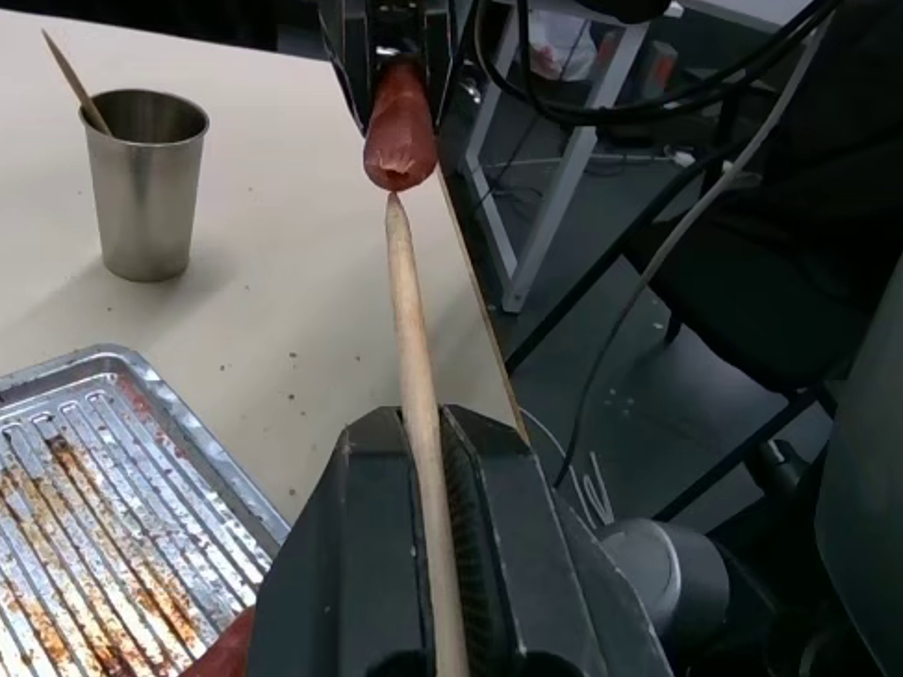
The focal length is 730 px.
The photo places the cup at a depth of thirty-six centimetres.
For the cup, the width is five centimetres.
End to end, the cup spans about ten centimetres.
